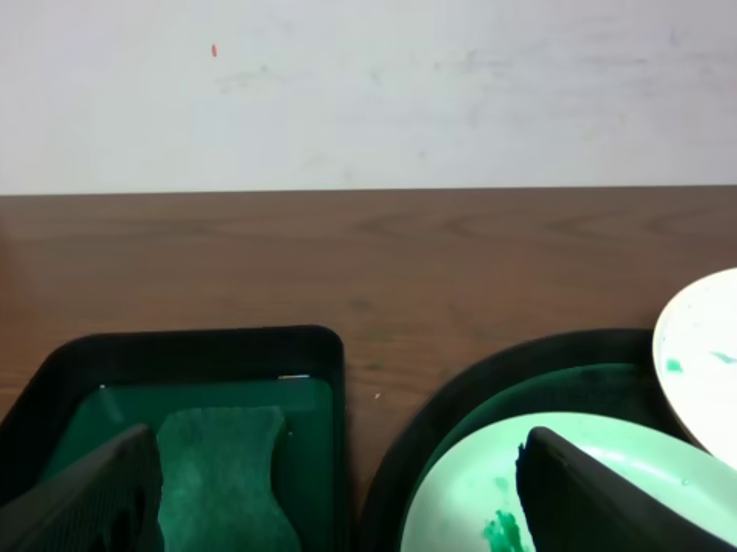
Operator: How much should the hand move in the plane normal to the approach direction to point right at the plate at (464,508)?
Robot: The sideways and vertical offset from the gripper's axis to the plate at (464,508) is 63 millimeters right and 141 millimeters down.
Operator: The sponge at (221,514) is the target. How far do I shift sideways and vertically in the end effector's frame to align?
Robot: The gripper should go 55 millimeters left and 133 millimeters down.
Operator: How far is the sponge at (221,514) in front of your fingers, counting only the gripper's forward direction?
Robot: I'd say 91 millimeters.
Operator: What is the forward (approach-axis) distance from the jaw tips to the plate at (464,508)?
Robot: It's 101 millimeters.
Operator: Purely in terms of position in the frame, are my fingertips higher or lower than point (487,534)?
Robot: In the frame, the fingertips appear higher than point (487,534).
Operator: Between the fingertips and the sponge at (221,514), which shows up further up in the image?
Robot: The fingertips are further up in the image.
